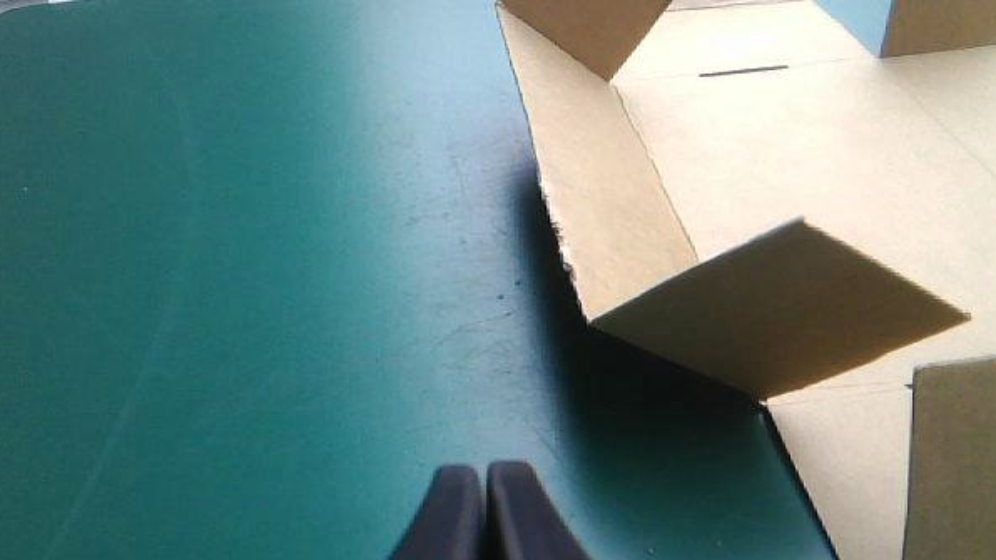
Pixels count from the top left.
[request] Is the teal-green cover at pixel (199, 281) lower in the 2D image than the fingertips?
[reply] No
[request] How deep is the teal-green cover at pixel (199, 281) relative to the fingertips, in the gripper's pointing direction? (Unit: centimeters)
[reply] About 29.3 cm
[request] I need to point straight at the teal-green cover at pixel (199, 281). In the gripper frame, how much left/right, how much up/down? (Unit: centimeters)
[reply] Left 13.8 cm / down 6.4 cm
